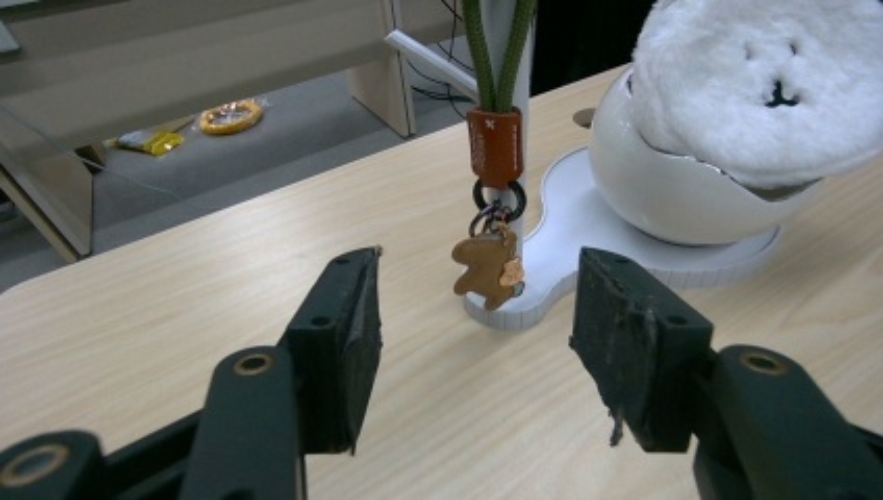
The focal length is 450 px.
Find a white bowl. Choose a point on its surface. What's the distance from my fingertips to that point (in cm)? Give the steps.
Where the fingertips would meet: at (480, 280), depth ≈ 11.4 cm
White bowl: at (675, 196), depth ≈ 25.1 cm
Ahead = object depth - fingertip depth = 25.1 - 11.4 = 13.7 cm
Right of the fingertips ≈ 12.1 cm
Down from the fingertips ≈ -3.7 cm
Distance = sqrt(ahead^2 + right^2 + down^2) = sqrt(13.7^2 + 12.1^2 + (-3.7)^2) = 18.6 cm
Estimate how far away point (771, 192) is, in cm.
24.1
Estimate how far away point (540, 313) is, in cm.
27.8
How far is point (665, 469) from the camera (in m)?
0.210
